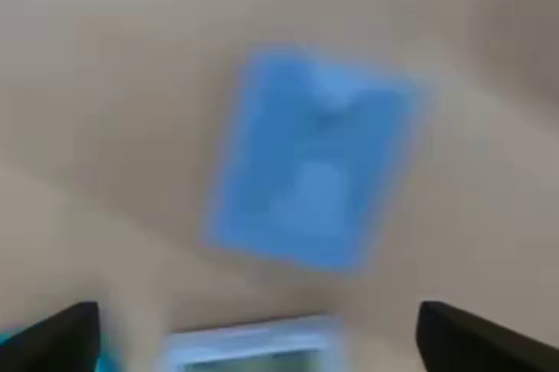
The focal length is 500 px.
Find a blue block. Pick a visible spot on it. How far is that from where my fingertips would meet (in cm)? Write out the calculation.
Where the fingertips would meet: pixel (266, 323), depth ≈ 10.9 cm
Blue block: pixel (311, 156), depth ≈ 12.9 cm
Forward = object depth − fingertip depth = 12.9 − 10.9 = 2.0 cm
Right of the fingertips ≈ 1.4 cm
Down from the fingertips ≈ -4.0 cm
Straight-line distance = √(forward² + right² + down²) = √(2.0² + 1.4² + (-4.0)²) = 4.7 cm
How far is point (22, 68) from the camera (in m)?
0.149
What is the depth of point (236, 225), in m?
0.137
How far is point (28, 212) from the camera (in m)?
0.167
